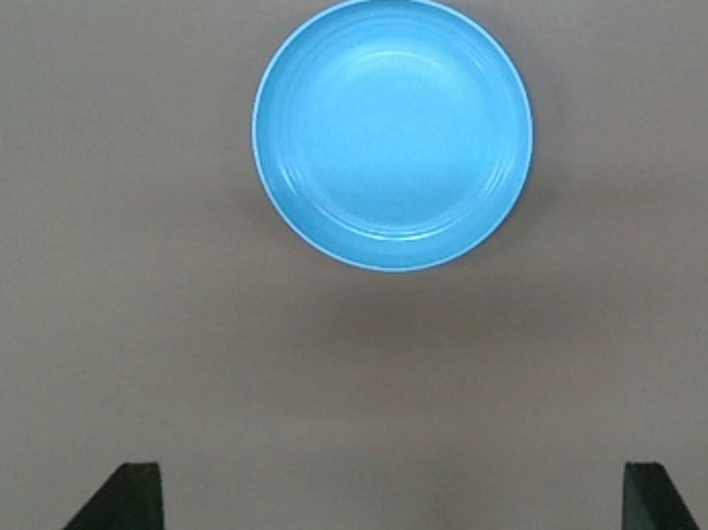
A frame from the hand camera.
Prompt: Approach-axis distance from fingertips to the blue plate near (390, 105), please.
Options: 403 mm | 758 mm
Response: 403 mm

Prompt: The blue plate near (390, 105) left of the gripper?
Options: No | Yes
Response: Yes

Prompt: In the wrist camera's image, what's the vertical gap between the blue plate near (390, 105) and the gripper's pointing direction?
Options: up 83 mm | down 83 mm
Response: up 83 mm

